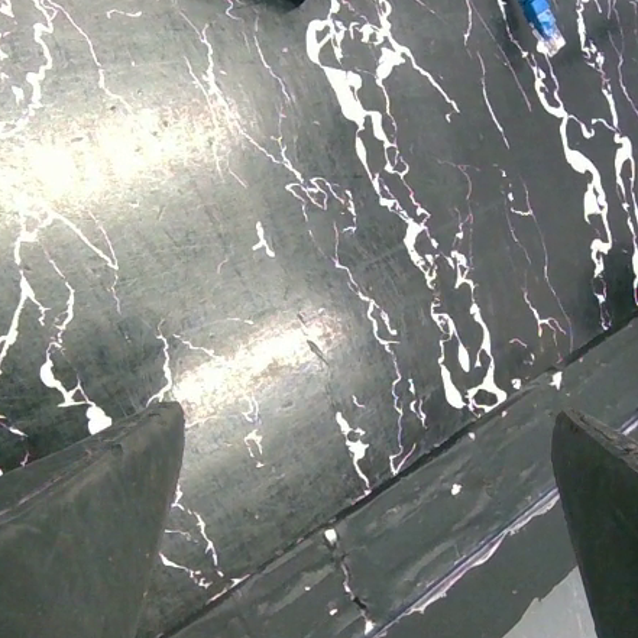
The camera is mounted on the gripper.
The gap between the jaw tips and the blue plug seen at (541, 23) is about 11 inches.
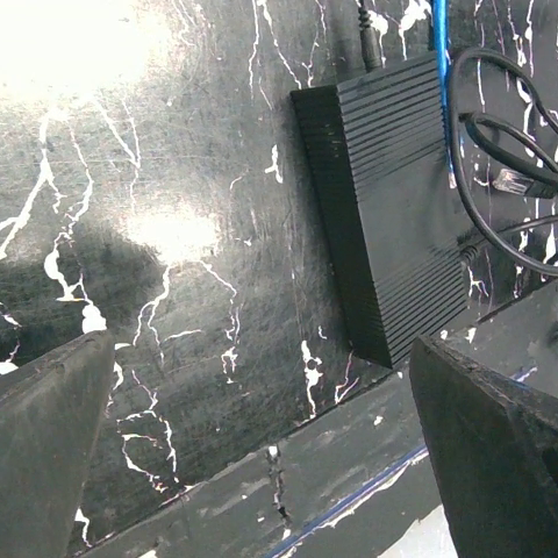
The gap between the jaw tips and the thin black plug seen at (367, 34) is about 6 inches.
